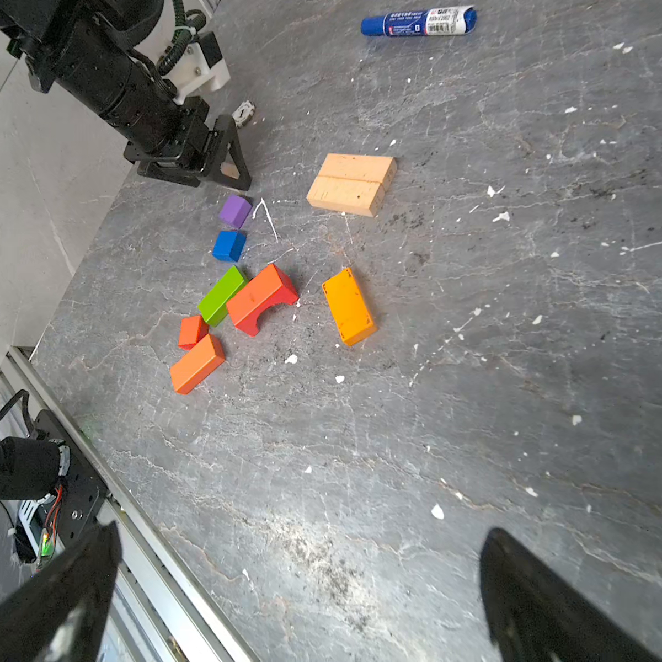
Prompt: From the wrist camera's view, on which side of the gripper, left or right, could another object sit without sharing the yellow-orange block at (356, 325)'s side? Return JSON.
Response: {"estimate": "left"}

Prompt: If you covered the half of the photo that does show the small red cube at (194, 327), which half would stay visible, right or left? Return JSON.
Response: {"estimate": "right"}

Prompt: Would the small red cube at (194, 327) get closer to the centre if the camera's view shifted right? Return JSON.
Response: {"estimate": "no"}

